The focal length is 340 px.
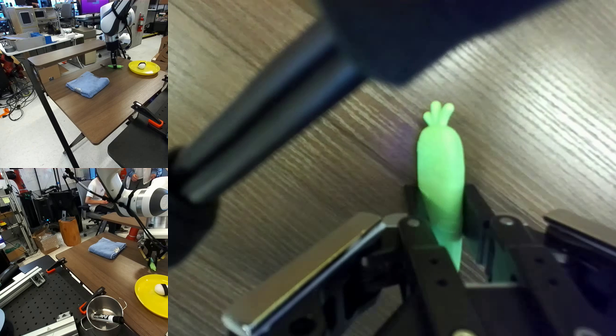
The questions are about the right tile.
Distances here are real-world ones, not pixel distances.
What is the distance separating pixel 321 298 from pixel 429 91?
4.33 inches

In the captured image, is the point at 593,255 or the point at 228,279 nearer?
the point at 593,255

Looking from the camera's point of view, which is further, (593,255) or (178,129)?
(178,129)

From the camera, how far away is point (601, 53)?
6.56 inches

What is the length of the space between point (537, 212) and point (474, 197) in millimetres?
44

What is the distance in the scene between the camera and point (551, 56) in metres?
0.166

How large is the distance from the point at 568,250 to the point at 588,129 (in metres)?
0.078

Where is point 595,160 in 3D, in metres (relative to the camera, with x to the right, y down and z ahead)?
(0.102, -0.004, 0.173)

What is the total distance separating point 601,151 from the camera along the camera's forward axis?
0.173 meters

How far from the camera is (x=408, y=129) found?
0.559ft

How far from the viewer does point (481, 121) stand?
0.170 metres

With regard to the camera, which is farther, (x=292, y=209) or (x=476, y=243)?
(x=292, y=209)

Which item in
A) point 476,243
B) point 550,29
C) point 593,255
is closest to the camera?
point 593,255

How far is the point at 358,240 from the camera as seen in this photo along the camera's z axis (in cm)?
11.5

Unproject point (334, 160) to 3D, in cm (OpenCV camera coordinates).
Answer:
(-2.9, -0.4, 17.3)

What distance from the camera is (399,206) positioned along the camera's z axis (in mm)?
176

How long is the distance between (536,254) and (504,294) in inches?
0.70

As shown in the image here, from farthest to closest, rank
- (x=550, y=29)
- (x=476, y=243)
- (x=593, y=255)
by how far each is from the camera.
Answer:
(x=550, y=29) > (x=476, y=243) > (x=593, y=255)

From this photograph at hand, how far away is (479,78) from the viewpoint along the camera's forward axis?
167 mm

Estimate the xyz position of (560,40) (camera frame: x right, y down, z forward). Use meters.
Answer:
(0.081, -0.061, 0.165)

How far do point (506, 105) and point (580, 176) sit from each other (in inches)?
2.07

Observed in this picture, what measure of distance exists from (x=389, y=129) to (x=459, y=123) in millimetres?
35

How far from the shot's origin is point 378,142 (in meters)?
0.171
